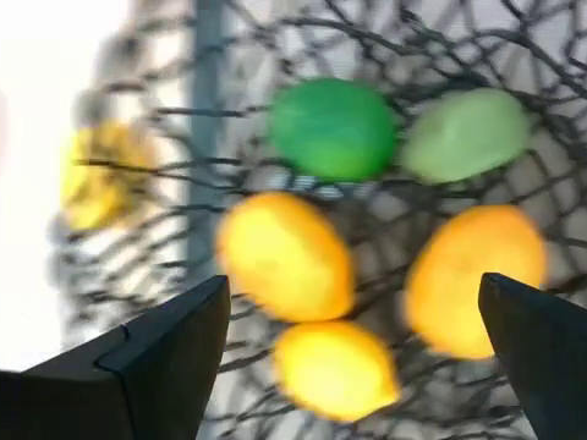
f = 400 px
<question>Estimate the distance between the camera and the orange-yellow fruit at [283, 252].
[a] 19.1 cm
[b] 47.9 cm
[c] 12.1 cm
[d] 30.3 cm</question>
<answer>[a] 19.1 cm</answer>
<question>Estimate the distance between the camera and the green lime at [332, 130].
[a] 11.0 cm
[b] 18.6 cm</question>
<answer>[b] 18.6 cm</answer>
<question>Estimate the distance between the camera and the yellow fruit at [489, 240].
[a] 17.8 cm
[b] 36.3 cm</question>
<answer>[a] 17.8 cm</answer>
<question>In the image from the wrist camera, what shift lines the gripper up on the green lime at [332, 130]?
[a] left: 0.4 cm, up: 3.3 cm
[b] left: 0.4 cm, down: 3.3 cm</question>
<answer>[a] left: 0.4 cm, up: 3.3 cm</answer>
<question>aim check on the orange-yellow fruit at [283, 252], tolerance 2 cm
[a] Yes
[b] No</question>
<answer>[b] No</answer>
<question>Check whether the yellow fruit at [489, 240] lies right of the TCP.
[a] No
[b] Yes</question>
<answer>[b] Yes</answer>
